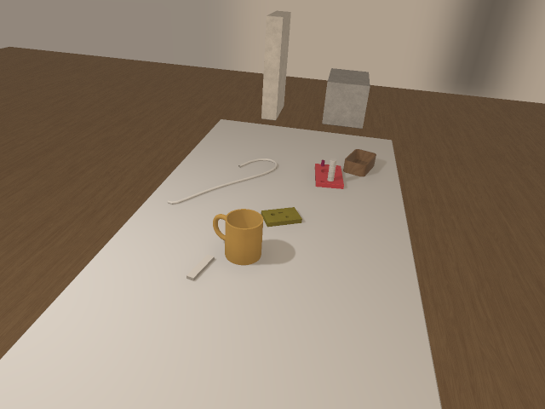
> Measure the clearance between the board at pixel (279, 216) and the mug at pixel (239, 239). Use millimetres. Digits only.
73
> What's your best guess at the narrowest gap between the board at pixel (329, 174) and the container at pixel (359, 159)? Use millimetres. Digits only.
8
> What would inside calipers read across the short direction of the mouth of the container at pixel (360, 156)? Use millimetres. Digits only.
56
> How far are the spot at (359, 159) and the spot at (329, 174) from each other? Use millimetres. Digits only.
200
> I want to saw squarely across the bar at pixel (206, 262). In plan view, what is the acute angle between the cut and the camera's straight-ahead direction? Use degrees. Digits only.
66
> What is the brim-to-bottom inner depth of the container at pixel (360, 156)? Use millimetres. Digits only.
31
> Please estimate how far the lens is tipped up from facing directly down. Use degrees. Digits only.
60
